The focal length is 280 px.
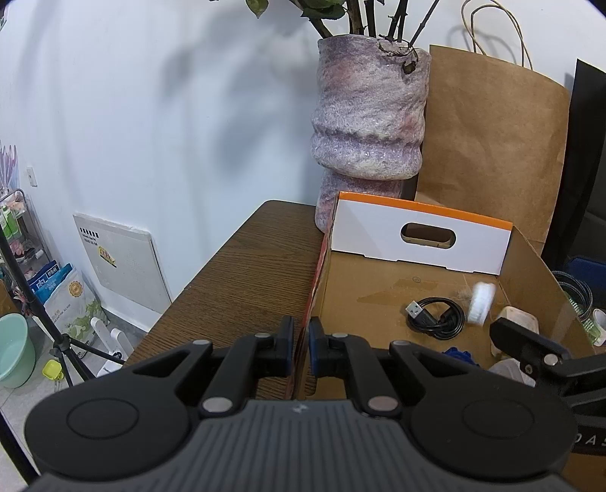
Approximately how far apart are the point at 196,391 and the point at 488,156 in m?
0.365

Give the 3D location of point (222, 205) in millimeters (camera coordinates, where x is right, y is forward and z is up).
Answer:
(-156, 534, 92)

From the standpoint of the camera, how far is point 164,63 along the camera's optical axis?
39.6 cm

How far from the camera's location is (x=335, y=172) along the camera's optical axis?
1.042 ft

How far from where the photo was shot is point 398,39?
0.204 metres

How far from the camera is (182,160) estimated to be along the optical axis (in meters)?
0.505

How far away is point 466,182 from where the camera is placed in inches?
12.06

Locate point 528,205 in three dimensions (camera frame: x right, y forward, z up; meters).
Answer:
(0.291, 0.275, 0.061)

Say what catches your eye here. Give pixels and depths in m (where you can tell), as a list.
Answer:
- wooden table (242, 273): 0.305 m
- brown paper bag (492, 151): 0.272 m
- cable (436, 316)
- cardboard box (320, 273)
- mottled purple vase (367, 125): 0.251 m

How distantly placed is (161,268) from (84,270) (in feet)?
1.857

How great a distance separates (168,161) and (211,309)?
0.400 meters

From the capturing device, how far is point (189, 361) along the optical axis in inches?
2.93

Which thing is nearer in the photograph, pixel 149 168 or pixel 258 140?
pixel 258 140

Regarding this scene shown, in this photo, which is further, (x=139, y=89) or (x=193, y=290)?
(x=139, y=89)

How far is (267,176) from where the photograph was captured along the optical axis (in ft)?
1.547

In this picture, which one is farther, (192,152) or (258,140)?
(192,152)

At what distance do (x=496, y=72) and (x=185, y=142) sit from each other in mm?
521

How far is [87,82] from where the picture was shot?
0.455 m
